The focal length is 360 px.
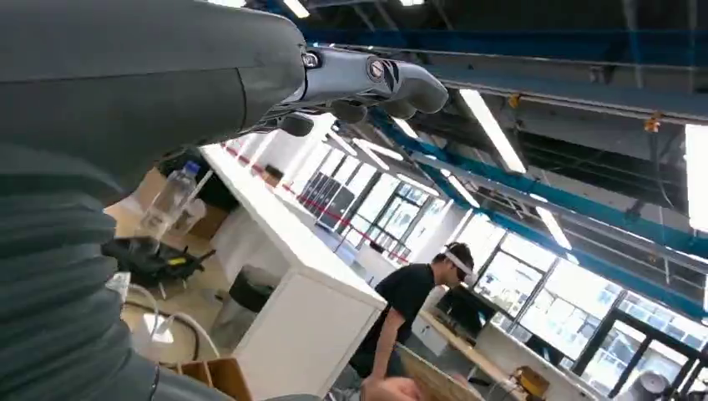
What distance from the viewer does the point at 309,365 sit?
1.771ft

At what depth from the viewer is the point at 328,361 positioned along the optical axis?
0.555 metres
